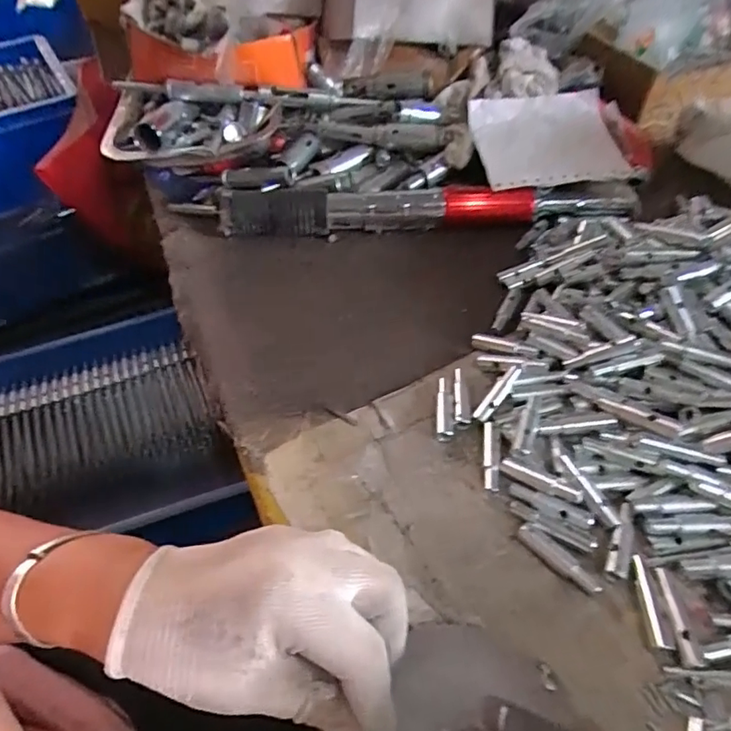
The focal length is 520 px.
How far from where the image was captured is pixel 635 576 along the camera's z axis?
0.982 feet

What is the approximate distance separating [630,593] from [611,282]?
231mm

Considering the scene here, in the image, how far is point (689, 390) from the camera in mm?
347

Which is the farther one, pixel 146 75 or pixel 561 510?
pixel 146 75

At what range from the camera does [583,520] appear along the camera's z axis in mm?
314

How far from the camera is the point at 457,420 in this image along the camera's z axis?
36.4 cm

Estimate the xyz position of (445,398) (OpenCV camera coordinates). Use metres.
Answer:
(0.058, 0.024, 0.374)

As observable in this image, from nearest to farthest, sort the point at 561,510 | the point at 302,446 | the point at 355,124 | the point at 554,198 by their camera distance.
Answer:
the point at 561,510 → the point at 302,446 → the point at 554,198 → the point at 355,124

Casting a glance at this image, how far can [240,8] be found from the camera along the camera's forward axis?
1.602 ft

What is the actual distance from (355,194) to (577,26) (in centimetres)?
34.4

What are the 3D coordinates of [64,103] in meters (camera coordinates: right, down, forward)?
(-0.462, -0.402, 0.795)

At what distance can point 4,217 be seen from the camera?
2.607ft

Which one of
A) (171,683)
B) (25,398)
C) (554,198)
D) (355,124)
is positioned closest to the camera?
(171,683)

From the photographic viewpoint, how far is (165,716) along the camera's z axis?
0.437m

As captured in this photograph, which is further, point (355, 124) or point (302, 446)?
point (355, 124)

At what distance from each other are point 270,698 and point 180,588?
6.2cm

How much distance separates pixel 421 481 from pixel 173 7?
0.507 metres

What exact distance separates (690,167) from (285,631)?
571 mm

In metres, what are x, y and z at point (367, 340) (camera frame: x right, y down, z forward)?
(0.002, -0.027, 0.571)

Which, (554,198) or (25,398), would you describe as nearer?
(554,198)

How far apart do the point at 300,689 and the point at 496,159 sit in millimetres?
485

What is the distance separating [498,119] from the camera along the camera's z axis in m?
0.531

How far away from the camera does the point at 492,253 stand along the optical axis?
0.513m
